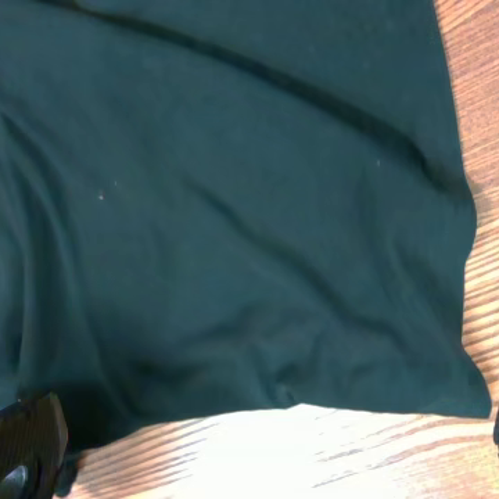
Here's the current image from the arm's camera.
Distance from the claw tips to the dark fabric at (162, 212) is estimated at 28.1 cm.
